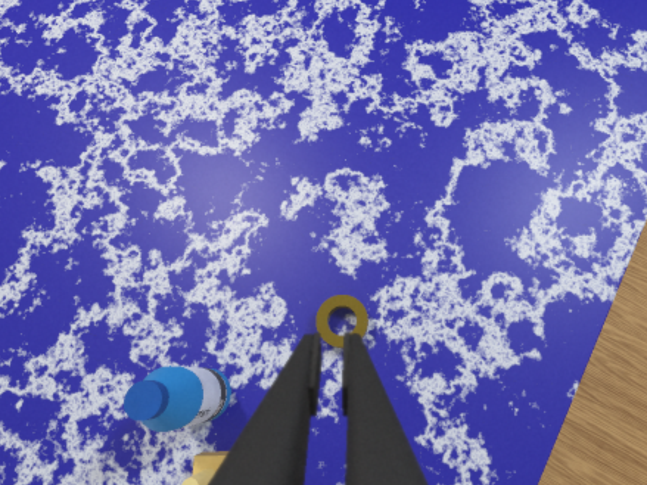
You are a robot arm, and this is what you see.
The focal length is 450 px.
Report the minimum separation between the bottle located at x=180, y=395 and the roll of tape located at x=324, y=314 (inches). 4.3
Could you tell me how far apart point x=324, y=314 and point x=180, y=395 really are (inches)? 6.4
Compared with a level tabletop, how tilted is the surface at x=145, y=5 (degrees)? 0
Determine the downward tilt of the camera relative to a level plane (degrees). 72
